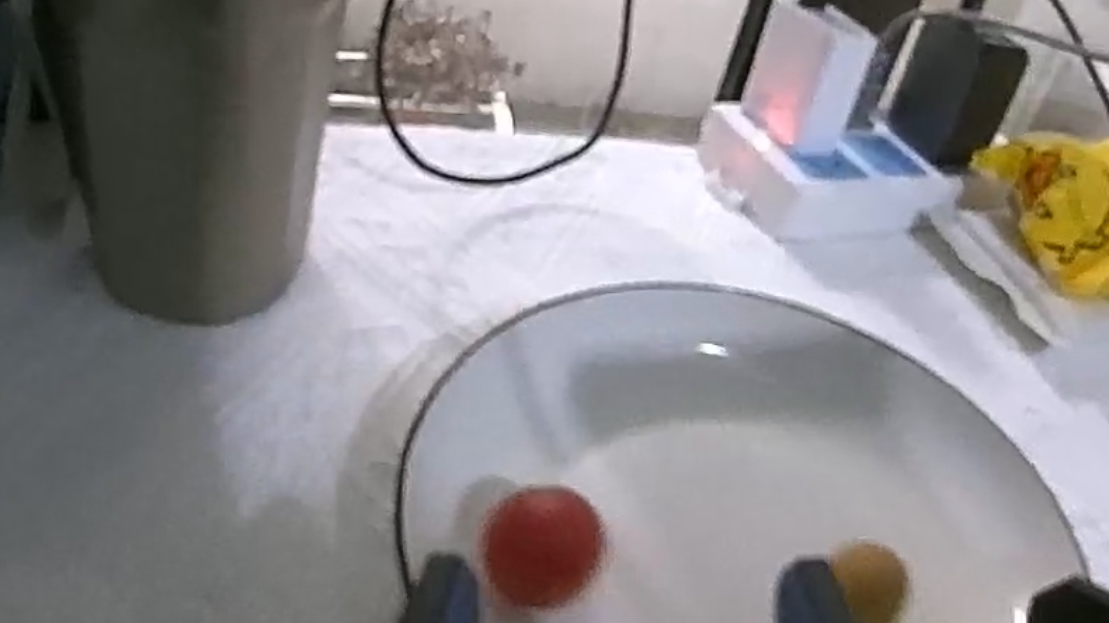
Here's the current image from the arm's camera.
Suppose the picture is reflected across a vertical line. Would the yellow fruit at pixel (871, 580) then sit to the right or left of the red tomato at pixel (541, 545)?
left

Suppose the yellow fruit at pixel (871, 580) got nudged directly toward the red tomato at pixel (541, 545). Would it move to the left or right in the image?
left

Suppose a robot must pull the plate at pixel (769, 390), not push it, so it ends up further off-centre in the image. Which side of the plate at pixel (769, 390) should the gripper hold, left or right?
right

